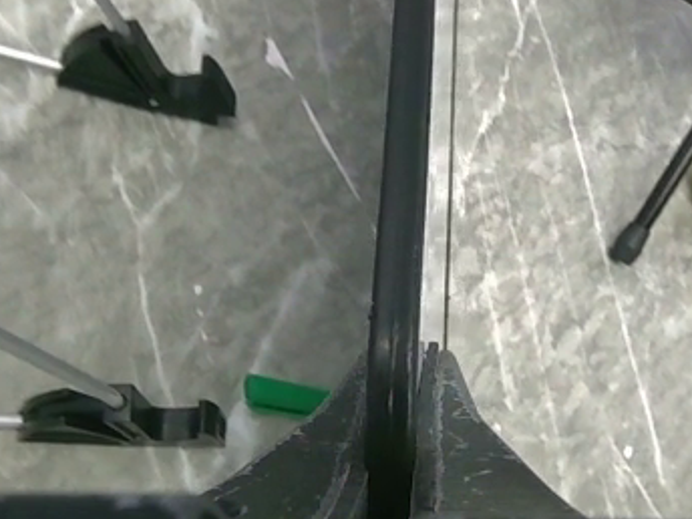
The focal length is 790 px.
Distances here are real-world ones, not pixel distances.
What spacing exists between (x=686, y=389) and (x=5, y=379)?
39.1 cm

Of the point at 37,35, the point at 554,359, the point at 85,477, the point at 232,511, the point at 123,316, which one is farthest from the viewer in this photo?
the point at 554,359

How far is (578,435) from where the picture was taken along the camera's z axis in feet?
1.402

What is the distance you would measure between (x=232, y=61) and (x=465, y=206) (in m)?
0.148

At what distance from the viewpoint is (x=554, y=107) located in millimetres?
513

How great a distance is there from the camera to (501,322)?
0.428 m

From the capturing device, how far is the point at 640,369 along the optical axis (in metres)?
0.470

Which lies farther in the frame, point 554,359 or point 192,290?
point 554,359

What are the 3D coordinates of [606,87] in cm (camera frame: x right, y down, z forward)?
(18.7, -12.4, 55.0)

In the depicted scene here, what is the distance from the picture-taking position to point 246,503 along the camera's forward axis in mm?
77

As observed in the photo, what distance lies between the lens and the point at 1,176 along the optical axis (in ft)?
1.078

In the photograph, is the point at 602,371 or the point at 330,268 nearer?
the point at 330,268

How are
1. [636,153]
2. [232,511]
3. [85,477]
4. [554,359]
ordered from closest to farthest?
[232,511], [85,477], [554,359], [636,153]

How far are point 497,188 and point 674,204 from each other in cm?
16.8

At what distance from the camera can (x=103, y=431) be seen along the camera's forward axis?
0.288m

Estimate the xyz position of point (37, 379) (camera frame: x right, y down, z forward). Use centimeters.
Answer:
(-11.5, 4.5, 30.9)

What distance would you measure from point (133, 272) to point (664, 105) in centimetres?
42.7

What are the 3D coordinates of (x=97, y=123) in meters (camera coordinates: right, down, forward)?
(-0.106, -0.058, 0.355)

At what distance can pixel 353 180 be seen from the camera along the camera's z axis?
412 mm

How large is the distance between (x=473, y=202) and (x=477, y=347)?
86mm

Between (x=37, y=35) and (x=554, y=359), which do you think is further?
(x=554, y=359)

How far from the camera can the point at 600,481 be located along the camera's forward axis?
424mm

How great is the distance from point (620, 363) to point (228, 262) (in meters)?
0.248
